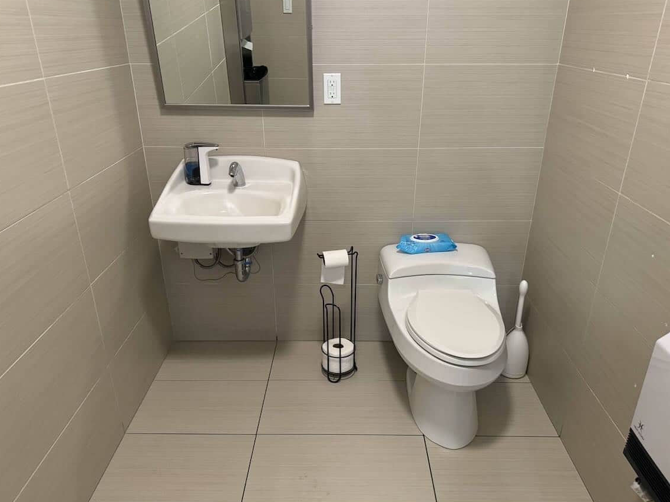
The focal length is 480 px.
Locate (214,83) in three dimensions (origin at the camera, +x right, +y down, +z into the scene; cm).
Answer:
(-45, -62, 177)

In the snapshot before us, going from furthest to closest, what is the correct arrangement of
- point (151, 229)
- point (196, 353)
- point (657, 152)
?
point (196, 353)
point (151, 229)
point (657, 152)

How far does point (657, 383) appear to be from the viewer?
807mm

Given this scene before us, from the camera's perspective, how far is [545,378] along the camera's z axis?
1881 mm

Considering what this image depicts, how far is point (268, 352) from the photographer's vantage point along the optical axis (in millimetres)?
2208

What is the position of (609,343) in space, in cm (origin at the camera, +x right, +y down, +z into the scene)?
(81, 28, 141)

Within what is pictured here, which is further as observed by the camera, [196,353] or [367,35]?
[196,353]

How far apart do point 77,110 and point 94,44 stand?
258 mm

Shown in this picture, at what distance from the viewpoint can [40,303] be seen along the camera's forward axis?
1.24 meters

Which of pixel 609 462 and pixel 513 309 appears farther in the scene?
pixel 513 309

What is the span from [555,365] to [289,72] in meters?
1.47

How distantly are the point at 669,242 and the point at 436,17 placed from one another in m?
1.05

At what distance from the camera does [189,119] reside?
183 cm

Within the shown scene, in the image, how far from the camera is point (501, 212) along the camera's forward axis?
1971mm

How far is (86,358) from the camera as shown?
57.9 inches

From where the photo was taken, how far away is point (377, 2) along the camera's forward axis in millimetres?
1660

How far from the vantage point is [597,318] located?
4.83 feet

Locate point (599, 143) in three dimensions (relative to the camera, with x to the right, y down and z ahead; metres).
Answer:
(0.81, -0.33, 1.46)

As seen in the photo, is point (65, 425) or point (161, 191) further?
point (161, 191)

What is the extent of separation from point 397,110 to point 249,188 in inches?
25.1

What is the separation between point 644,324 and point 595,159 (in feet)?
1.74

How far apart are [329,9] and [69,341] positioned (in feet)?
4.47

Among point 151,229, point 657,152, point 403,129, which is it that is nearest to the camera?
point 657,152
